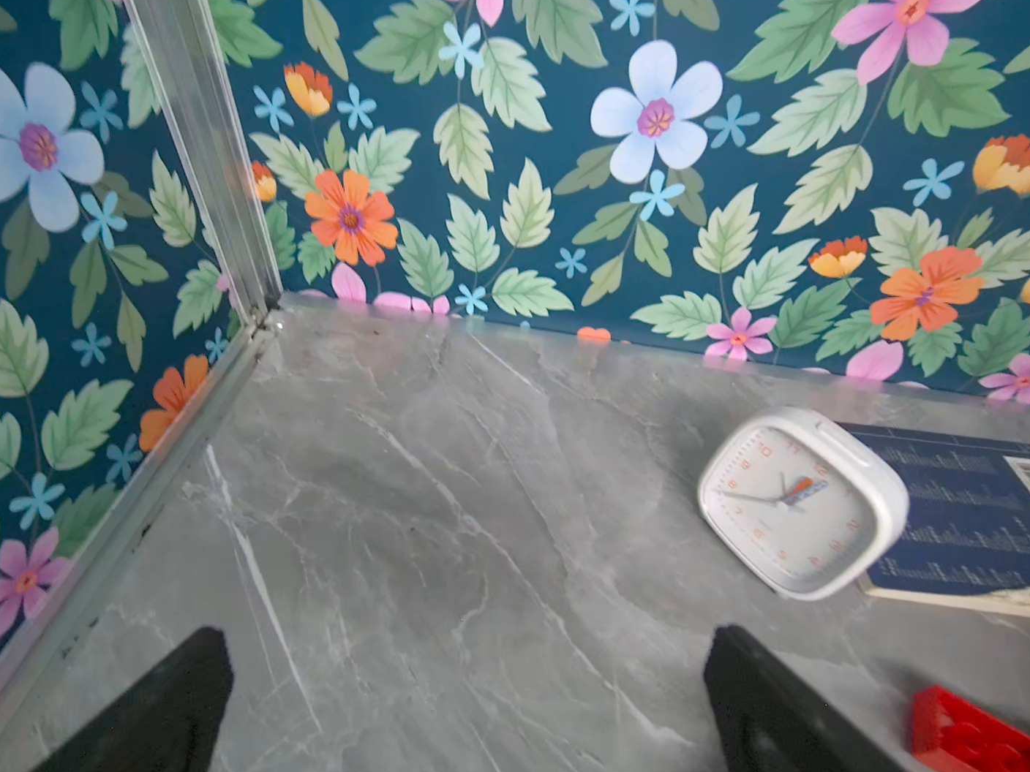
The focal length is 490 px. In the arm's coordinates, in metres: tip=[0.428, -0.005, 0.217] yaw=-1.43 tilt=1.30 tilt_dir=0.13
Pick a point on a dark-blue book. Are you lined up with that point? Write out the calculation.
Dark-blue book: at (1010, 545)
Where the gripper would land if lowered vertically: below the picture
Error right in the picture ≈ 0.367 m
Error up in the picture ≈ 0.133 m
Picture right, in the arm's axes = (cos(yaw), sin(yaw)) = (cos(-1.43), sin(-1.43)) = (0.140, -0.990)
Picture up, in the arm's axes = (-sin(yaw), cos(yaw)) = (0.990, 0.140)
Move = error right × picture right + error up × picture up = 0.367 × (0.140, -0.990) + 0.133 × (0.990, 0.140) = (0.183, -0.345) m
New position = tip + move = (0.428, -0.005) + (0.183, -0.345) = (0.611, -0.350) m
Length of the move = √(0.183² + (-0.345)²) = 0.391 m
Lined up (within 0.02 m)? 0.391 ≥ 0.02, so no
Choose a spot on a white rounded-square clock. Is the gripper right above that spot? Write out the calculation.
White rounded-square clock: at (801, 500)
Where the gripper would land if lowered vertically: below the picture
Error right in the picture ≈ 0.199 m
Error up in the picture ≈ 0.130 m
Picture right, in the arm's axes = (cos(yaw), sin(yaw)) = (cos(-1.43), sin(-1.43)) = (0.140, -0.990)
Picture up, in the arm's axes = (-sin(yaw), cos(yaw)) = (0.990, 0.140)
Move = error right × picture right + error up × picture up = 0.199 × (0.140, -0.990) + 0.130 × (0.990, 0.140) = (0.157, -0.179) m
New position = tip + move = (0.428, -0.005) + (0.157, -0.179) = (0.585, -0.184) m
Length of the move = √(0.157² + (-0.179)²) = 0.238 m
Lined up (within 0.02 m)? 0.238 ≥ 0.02, so no
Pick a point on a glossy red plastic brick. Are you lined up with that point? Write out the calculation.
Glossy red plastic brick: at (986, 756)
Where the gripper would land if lowered vertically: below the picture
Error right in the picture ≈ 0.260 m
Error up in the picture ≈ 0.024 m
Picture right, in the arm's axes = (cos(yaw), sin(yaw)) = (cos(-1.43), sin(-1.43)) = (0.140, -0.990)
Picture up, in the arm's axes = (-sin(yaw), cos(yaw)) = (0.990, 0.140)
Move = error right × picture right + error up × picture up = 0.260 × (0.140, -0.990) + 0.024 × (0.990, 0.140) = (0.060, -0.254) m
New position = tip + move = (0.428, -0.005) + (0.060, -0.254) = (0.488, -0.259) m
Length of the move = √(0.060² + (-0.254)²) = 0.261 m
Lined up (within 0.02 m)? 0.261 ≥ 0.02, so no
